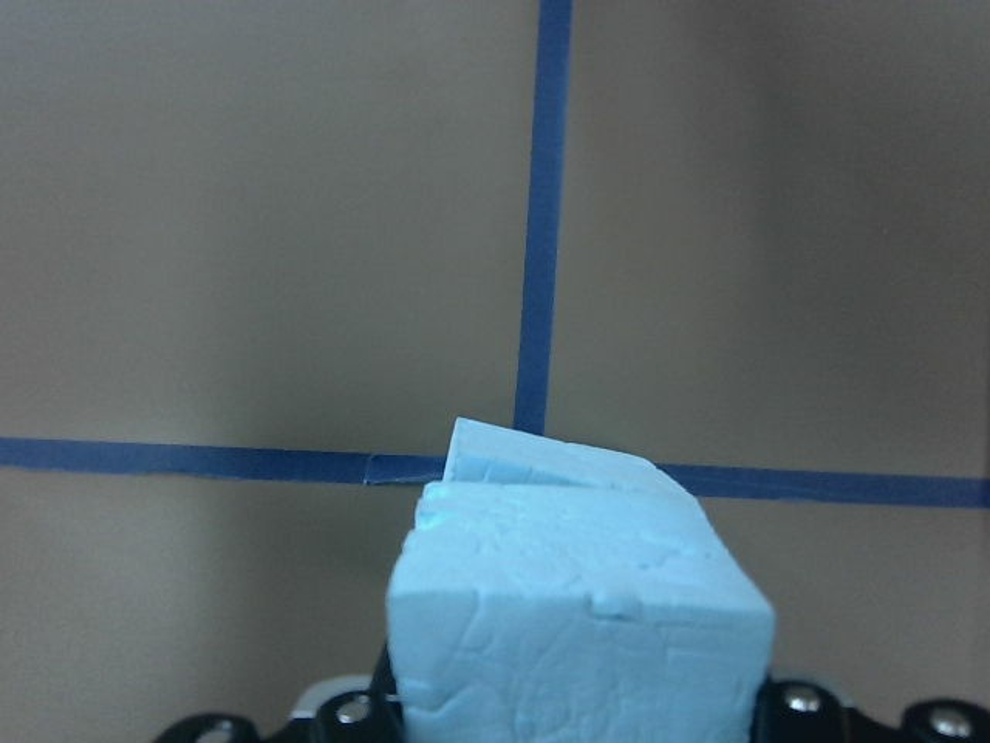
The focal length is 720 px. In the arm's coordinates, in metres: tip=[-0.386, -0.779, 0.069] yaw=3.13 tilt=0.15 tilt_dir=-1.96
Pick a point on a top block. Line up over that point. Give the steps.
Top block: at (580, 619)
Where the gripper would land: (554, 631)
Error right in the picture ≈ 0.000 m
Error up in the picture ≈ 0.015 m
Picture right, in the arm's axes = (cos(yaw), sin(yaw)) = (cos(3.13), sin(3.13)) = (-1.000, 0.012)
Picture up, in the arm's axes = (-sin(yaw), cos(yaw)) = (-0.012, -1.000)
Move = error right × picture right + error up × picture up = 0.000 × (-1.000, 0.012) + 0.015 × (-0.012, -1.000) = (0.000, -0.015) m
Goal = tip + move = (-0.386, -0.779) + (0.000, -0.015) = (-0.386, -0.794) m
Length of the move = √(0.000² + (-0.015)²) = 0.015 m
Lined up before moving (within 0.02 m)? 0.015 < 0.02, so yes
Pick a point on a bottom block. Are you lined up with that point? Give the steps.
Bottom block: at (540, 458)
Where the gripper would land: (554, 631)
Error right in the picture ≈ 0.002 m
Error up in the picture ≈ 0.034 m
Picture right, in the arm's axes = (cos(yaw), sin(yaw)) = (cos(3.13), sin(3.13)) = (-1.000, 0.012)
Picture up, in the arm's axes = (-sin(yaw), cos(yaw)) = (-0.012, -1.000)
Move = error right × picture right + error up × picture up = 0.002 × (-1.000, 0.012) + 0.034 × (-0.012, -1.000) = (-0.002, -0.034) m
Goal = tip + move = (-0.386, -0.779) + (-0.002, -0.034) = (-0.388, -0.813) m
Length of the move = √((-0.002)² + (-0.034)²) = 0.034 m
Lined up (within 0.02 m)? 0.034 ≥ 0.02, so no
